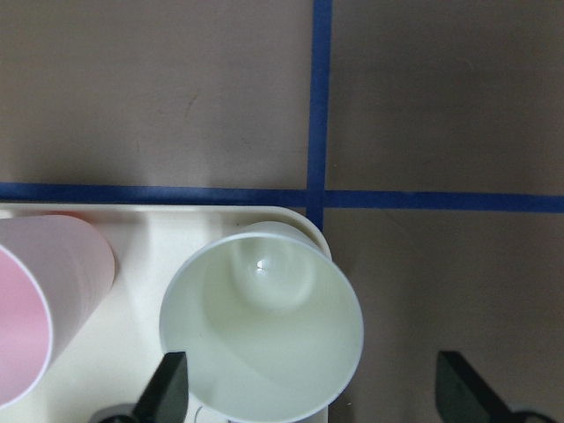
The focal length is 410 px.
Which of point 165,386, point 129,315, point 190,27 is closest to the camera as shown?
point 165,386

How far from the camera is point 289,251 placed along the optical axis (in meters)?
0.231

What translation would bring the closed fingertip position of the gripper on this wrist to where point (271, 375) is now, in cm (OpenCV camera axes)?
(-1.8, 1.5, 2.1)

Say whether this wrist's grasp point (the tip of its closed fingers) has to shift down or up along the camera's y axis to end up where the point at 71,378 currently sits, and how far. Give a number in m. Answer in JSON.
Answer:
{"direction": "down", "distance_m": 0.043}

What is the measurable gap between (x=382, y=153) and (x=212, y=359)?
0.448ft

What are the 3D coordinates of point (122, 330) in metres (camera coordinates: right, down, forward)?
(-0.097, 0.070, 0.240)

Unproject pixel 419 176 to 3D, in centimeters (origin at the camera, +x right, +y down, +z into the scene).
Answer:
(7.4, -1.9, 22.6)

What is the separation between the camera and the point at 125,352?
24.3 centimetres

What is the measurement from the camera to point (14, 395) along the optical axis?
0.523 ft

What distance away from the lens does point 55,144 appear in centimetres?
22.4

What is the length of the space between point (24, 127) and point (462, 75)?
0.239 metres

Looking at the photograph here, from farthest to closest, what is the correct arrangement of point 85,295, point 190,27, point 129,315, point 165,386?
1. point 129,315
2. point 190,27
3. point 85,295
4. point 165,386

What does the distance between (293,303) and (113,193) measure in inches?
4.70

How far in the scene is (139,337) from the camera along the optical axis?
0.792 feet

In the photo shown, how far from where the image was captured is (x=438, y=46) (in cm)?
21.5

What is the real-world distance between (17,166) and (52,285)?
0.102 metres

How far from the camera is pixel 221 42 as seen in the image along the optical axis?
215 mm

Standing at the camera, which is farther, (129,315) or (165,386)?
(129,315)

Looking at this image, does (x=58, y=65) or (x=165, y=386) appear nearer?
(x=165, y=386)

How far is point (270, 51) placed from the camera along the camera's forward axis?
0.216 metres

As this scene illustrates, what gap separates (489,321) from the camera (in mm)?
240

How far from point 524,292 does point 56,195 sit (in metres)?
0.274

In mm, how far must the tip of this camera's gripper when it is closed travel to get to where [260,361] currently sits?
41

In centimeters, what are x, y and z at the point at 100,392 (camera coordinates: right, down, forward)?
(-11.2, 11.0, 24.7)

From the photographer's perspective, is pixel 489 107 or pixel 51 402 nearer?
pixel 489 107

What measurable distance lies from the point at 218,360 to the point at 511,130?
0.194 metres

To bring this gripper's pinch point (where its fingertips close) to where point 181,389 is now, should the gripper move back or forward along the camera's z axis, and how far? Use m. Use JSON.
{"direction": "back", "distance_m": 0.024}
